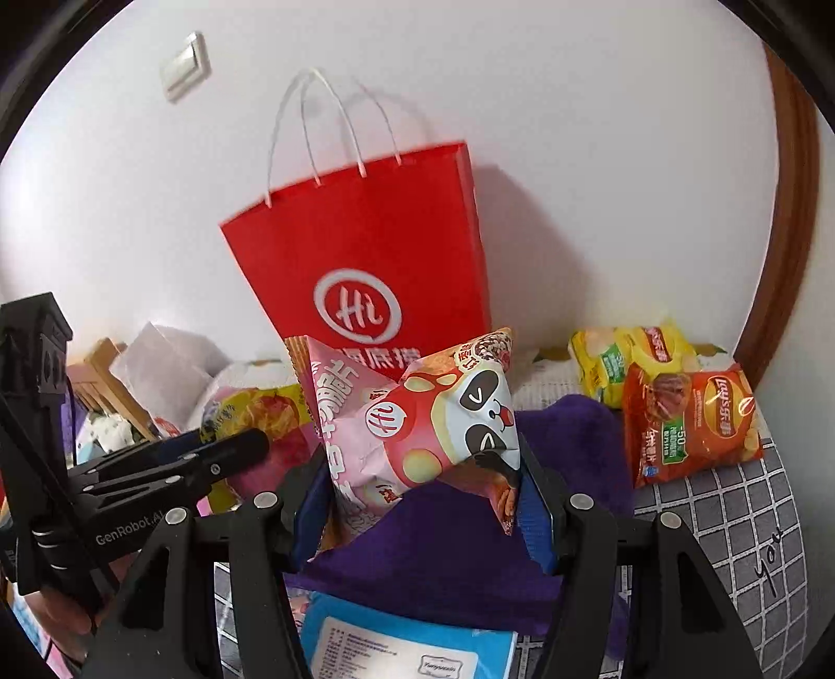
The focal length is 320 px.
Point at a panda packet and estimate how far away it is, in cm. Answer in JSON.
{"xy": [444, 423], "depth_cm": 8.5}
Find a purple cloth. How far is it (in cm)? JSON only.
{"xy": [439, 560], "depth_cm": 24.4}
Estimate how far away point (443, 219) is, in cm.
22.0
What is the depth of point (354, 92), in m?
0.247
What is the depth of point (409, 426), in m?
0.085
